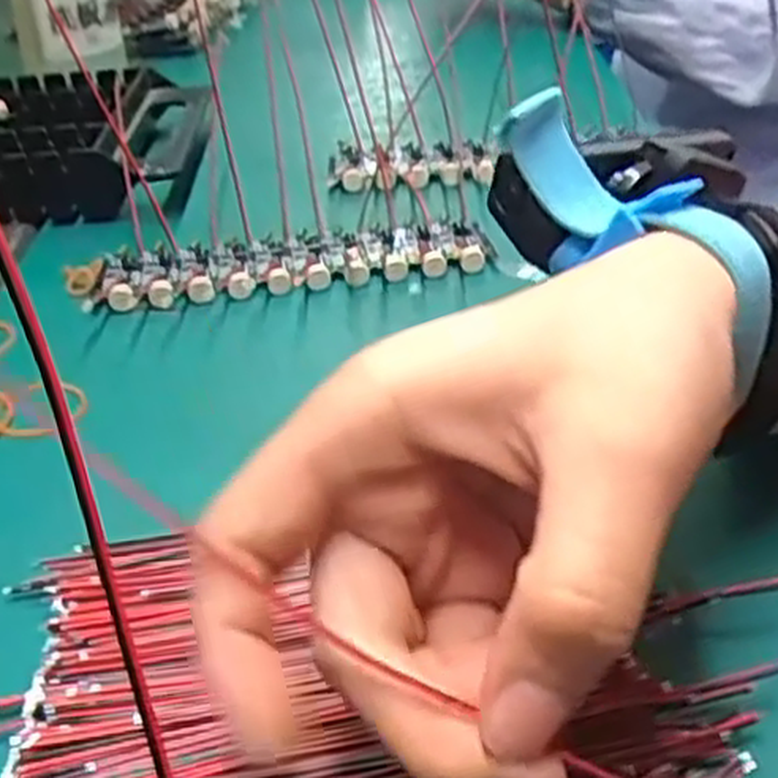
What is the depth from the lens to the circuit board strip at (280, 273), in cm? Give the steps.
Edge pixels: (63, 284), (493, 251)
Physical size parallel to the image plane ~ 18.0 cm
Size in pixels = sqrt((493 - 63)**2 + (284 - 251)**2) = 431 px
Focal length ~ 1000 px
Depth = focal length * physical size / size in pixels = 1000 * 18.0 / 431 = 41.8 cm
